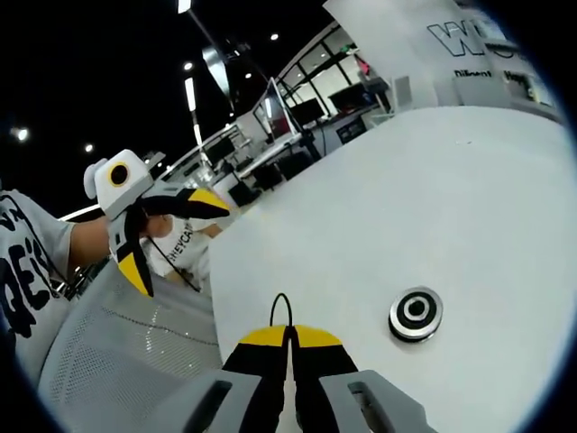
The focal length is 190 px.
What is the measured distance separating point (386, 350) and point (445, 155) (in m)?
0.360

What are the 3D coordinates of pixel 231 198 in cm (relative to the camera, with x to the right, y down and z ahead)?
(-115.4, -58.7, 357.2)

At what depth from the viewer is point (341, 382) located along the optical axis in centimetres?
4.8

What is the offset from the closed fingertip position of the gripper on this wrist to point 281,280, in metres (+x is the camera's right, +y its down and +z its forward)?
(-0.015, 0.005, 0.114)

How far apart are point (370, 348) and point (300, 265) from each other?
0.475 ft

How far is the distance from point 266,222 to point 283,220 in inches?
2.22

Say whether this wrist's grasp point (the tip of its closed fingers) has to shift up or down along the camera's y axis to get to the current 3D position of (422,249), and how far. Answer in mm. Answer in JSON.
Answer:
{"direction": "up", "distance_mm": 41}

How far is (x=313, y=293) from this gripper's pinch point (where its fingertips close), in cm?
7.5

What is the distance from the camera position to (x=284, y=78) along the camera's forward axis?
11.308 ft

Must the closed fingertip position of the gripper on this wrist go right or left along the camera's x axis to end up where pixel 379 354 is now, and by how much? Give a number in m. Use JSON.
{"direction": "right", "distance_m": 0.063}

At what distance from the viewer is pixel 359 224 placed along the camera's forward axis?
251mm

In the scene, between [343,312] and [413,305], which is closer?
[413,305]

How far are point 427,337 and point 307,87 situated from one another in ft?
14.666

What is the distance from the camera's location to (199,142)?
13.490 feet

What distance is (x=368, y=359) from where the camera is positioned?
0.366 feet

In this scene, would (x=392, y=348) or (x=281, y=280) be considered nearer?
(x=392, y=348)

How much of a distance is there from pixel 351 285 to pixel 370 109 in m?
2.265

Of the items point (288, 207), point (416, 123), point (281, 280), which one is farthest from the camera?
point (416, 123)

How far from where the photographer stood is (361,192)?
315 mm

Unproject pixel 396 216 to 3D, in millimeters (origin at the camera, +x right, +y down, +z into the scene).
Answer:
(137, -17, 221)

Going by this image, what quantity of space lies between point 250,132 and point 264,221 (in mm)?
4642

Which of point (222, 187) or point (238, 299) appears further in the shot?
point (222, 187)

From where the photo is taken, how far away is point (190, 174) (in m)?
4.119

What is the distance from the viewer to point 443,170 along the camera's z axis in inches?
9.18

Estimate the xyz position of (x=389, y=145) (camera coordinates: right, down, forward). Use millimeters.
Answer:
(269, -227, 435)

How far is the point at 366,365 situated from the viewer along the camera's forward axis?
0.354ft

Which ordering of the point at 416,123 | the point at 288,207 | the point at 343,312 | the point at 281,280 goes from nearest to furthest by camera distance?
the point at 343,312 → the point at 281,280 → the point at 288,207 → the point at 416,123
